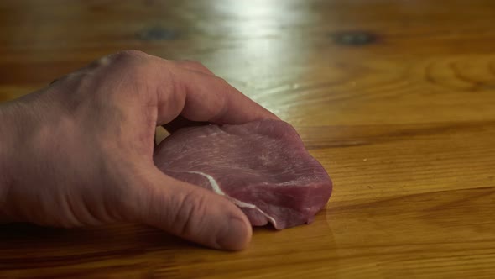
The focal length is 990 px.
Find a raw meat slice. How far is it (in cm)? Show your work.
Pixel: (250, 169)
Edge pixels: (163, 140), (329, 194)
Span in the image = sqrt((329 - 163)^2 + (194 - 140)^2) = 175 px
Physical span: about 9.0 cm
Distance = focal length * physical span / span in the image = 990 * 9.0 / 175 = 50.9 cm
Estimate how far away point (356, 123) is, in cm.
59.9
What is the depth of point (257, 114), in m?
0.55
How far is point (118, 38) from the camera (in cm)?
72.6
